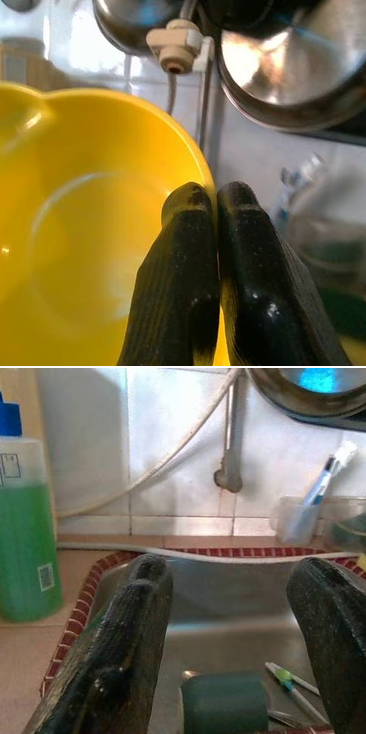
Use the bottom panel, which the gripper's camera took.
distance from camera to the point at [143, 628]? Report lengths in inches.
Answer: 2.7
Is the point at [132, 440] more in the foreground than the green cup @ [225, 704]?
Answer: Nope.
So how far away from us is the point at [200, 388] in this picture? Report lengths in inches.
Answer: 19.1
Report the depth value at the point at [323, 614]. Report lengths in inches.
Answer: 3.1
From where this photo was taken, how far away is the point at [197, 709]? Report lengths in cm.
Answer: 34.0
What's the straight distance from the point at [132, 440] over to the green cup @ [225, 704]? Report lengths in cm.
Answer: 40.7
